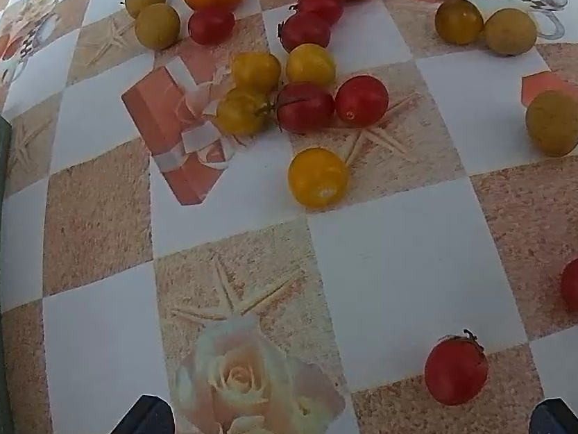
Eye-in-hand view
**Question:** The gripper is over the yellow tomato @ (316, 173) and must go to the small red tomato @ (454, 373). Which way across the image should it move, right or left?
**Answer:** right

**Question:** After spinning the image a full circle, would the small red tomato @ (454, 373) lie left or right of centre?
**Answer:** right

